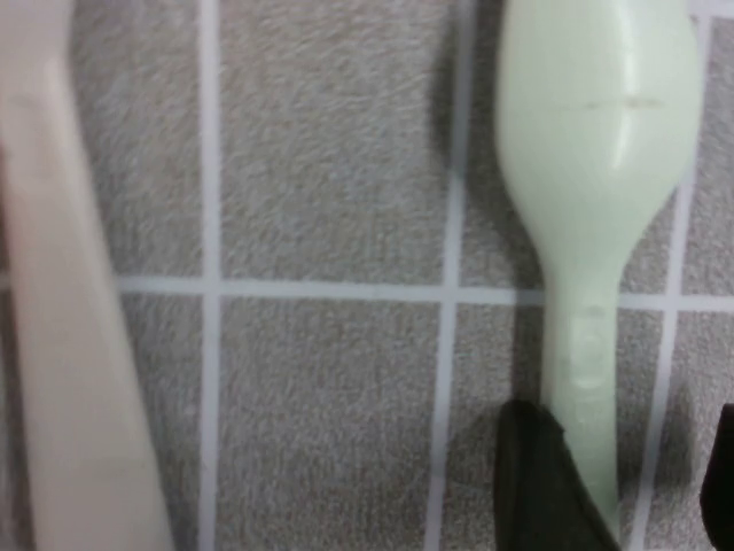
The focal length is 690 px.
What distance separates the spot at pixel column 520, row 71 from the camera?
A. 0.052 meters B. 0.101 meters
B. 0.101 meters
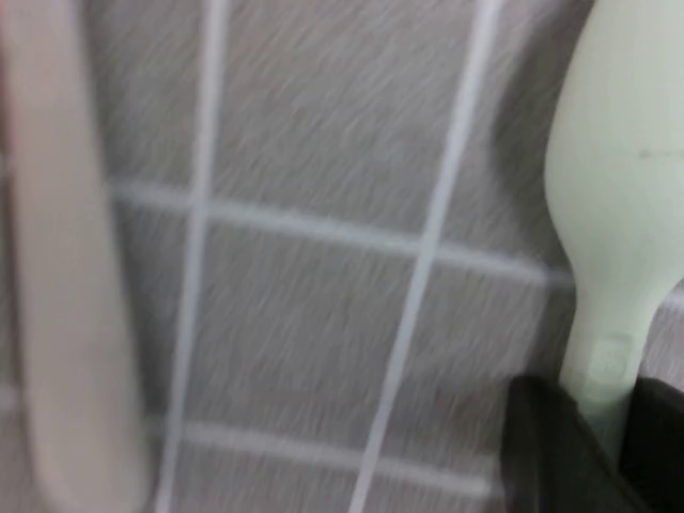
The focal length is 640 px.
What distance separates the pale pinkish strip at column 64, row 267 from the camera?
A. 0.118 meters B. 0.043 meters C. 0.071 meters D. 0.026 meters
A. 0.118 meters
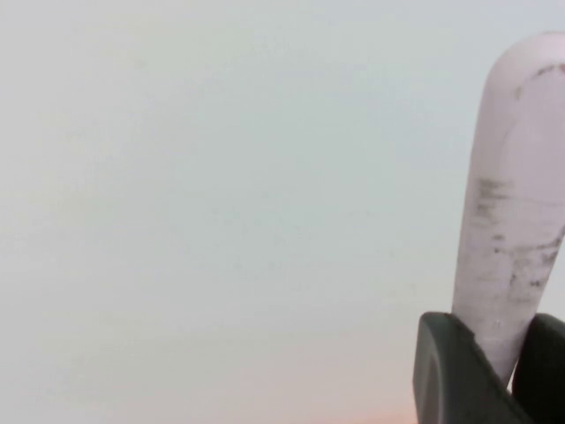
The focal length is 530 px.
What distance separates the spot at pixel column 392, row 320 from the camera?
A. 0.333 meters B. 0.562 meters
A. 0.333 meters
